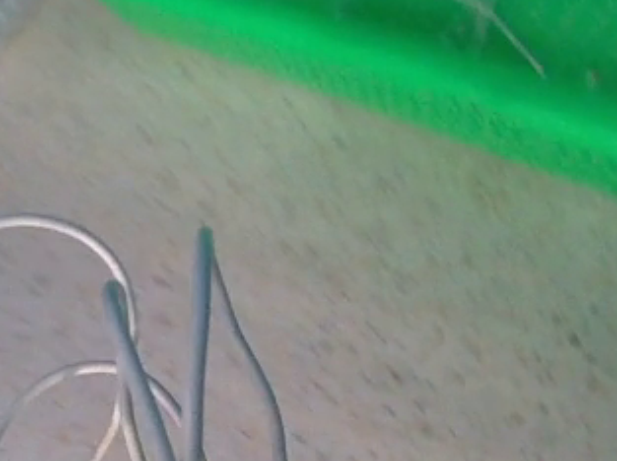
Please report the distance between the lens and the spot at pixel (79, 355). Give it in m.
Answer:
0.319m
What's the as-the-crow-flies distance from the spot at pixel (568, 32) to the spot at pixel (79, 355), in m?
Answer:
0.236m
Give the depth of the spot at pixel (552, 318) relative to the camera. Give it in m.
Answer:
0.275m
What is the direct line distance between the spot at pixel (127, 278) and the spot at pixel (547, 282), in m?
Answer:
0.160m
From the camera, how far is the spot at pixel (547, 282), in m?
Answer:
0.281m
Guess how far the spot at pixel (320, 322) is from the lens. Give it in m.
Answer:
0.297m
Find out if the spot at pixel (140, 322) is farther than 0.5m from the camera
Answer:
no
